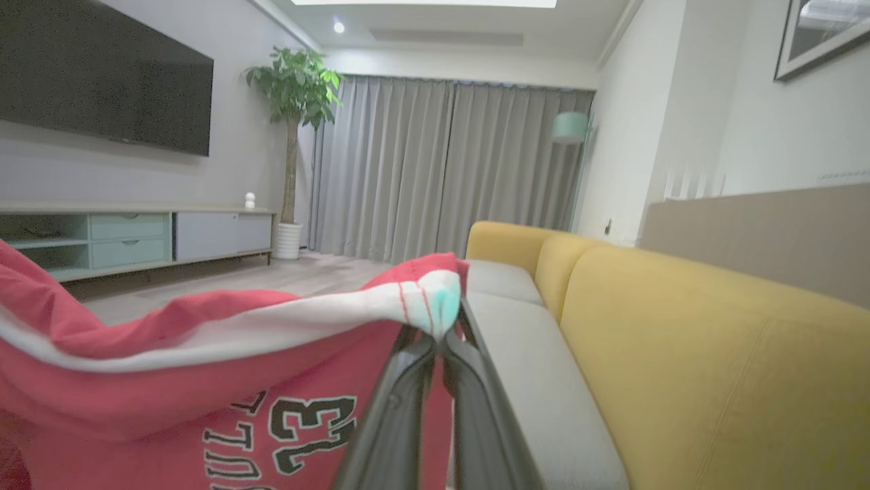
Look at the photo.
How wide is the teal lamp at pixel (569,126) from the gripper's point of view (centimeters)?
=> 27.4
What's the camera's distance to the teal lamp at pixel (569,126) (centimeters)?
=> 275.3
